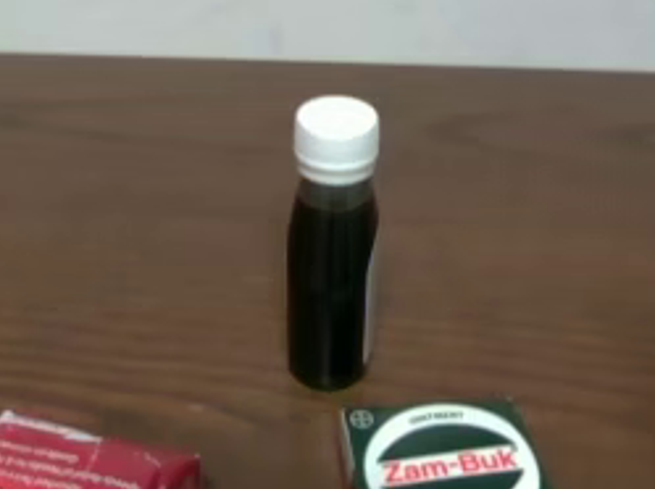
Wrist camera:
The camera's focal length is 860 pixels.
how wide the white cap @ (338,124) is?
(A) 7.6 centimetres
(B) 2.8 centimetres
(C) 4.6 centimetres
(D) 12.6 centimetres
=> B
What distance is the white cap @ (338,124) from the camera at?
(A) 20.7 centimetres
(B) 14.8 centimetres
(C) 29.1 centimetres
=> C
